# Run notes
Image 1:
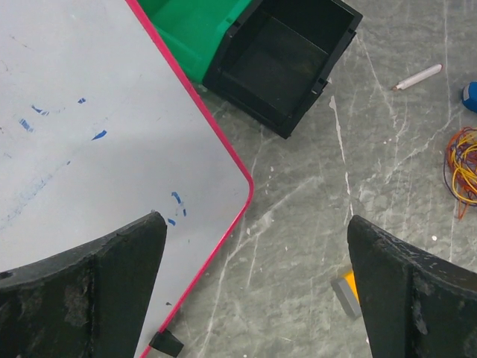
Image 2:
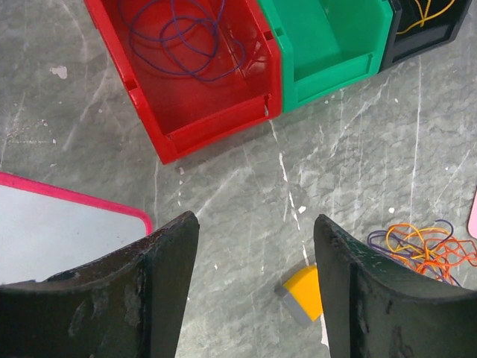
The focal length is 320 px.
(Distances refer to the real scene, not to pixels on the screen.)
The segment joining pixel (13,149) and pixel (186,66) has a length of 0.166 metres.
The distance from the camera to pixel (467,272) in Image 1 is 0.078 metres.
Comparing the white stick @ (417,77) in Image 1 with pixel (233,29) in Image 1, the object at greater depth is the white stick @ (417,77) in Image 1.
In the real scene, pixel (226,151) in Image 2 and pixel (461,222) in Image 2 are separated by 0.306 metres, point to point.
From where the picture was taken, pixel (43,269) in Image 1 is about 0.085 metres away.
